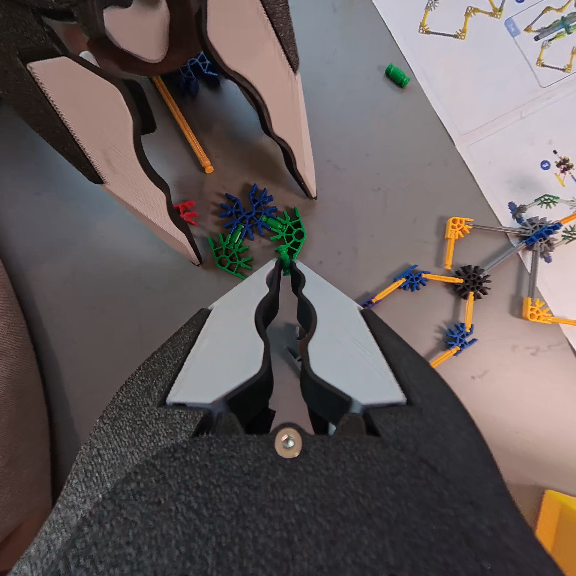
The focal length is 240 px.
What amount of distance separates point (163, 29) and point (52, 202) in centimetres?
14.0

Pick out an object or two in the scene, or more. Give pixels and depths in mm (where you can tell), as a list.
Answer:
- yellow bin (558, 530): 127 mm
- black hub (470, 282): 156 mm
- green connector (291, 232): 165 mm
- small green rod (284, 263)
- blue snowflake connector (246, 212): 161 mm

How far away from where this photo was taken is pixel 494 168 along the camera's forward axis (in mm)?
163

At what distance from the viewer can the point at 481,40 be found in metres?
0.17

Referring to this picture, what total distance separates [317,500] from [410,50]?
253 millimetres

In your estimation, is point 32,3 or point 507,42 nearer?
point 32,3

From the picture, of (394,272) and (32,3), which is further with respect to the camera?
(394,272)

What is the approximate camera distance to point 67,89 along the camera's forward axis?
0.289 ft

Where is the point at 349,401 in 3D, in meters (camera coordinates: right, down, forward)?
(0.016, 0.030, 0.064)

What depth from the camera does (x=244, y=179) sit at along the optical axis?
6.63 inches

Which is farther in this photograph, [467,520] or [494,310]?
[494,310]

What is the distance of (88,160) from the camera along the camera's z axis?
0.10 m

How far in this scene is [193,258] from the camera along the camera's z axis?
152 millimetres

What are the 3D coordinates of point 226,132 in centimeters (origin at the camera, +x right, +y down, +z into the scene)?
(-4.3, -11.0, 17.0)

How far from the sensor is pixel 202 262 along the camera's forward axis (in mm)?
166

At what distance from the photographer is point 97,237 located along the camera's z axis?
169 millimetres

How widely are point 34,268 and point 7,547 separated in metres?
0.16
